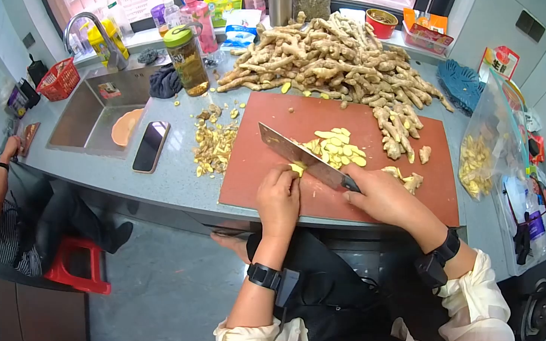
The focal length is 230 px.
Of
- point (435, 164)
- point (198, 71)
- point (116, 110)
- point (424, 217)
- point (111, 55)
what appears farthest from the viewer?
point (116, 110)

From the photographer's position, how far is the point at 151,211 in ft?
4.097

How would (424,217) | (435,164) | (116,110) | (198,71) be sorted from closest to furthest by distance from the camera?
(424,217)
(435,164)
(198,71)
(116,110)

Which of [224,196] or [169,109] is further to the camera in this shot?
[169,109]

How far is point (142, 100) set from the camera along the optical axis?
2.921 feet

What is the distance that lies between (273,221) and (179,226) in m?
1.077

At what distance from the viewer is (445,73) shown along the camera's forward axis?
585 millimetres

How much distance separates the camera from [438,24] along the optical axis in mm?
565

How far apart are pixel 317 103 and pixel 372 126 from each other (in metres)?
0.148

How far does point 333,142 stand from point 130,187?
1.646 feet

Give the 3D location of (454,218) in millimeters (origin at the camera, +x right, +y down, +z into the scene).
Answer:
(400, 111, 386)

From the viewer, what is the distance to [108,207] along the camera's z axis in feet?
3.965

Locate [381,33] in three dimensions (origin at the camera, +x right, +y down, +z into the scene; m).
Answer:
(0.342, -0.440, 0.582)

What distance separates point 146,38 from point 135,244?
3.891 feet

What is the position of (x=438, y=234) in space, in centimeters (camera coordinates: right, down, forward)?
(23.7, 9.6, 25.9)

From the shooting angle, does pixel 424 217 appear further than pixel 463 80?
No

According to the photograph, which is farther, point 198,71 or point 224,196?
point 198,71

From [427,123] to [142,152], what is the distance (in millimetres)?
740

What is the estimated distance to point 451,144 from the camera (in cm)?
47.8

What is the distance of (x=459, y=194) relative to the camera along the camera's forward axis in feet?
1.386

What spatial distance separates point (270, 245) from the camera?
388 mm

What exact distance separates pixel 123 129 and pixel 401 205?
995mm

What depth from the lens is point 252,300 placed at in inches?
13.30
